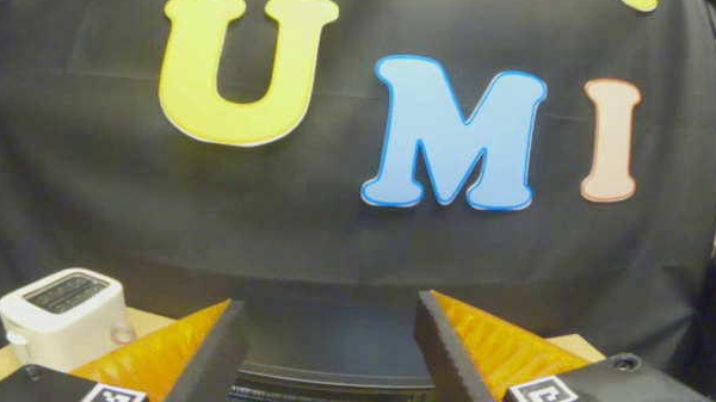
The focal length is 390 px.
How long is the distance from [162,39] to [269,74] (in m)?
0.231

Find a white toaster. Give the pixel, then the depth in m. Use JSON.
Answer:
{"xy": [65, 307], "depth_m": 0.432}

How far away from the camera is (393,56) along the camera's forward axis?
2.179ft

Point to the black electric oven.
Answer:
[321,401]

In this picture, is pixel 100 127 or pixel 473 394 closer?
pixel 473 394

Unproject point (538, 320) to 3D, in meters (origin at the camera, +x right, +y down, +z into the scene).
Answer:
(0.445, 0.352, 0.833)

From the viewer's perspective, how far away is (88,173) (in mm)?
645

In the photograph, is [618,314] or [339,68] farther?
[618,314]

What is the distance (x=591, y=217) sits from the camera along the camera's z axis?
77.4 cm

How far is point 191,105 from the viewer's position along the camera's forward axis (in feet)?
2.088

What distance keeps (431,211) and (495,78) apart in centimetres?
32.9

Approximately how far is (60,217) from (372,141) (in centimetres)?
71.1

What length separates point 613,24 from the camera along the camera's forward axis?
0.690 metres

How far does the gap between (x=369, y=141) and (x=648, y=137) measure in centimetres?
71.9

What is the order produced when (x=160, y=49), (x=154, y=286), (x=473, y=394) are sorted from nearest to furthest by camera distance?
1. (x=473, y=394)
2. (x=160, y=49)
3. (x=154, y=286)

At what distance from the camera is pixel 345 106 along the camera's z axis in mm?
679

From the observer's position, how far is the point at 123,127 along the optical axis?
63.0 cm

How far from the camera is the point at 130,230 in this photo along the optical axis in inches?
27.26

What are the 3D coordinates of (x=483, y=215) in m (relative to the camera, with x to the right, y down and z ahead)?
(0.256, 0.040, 0.751)
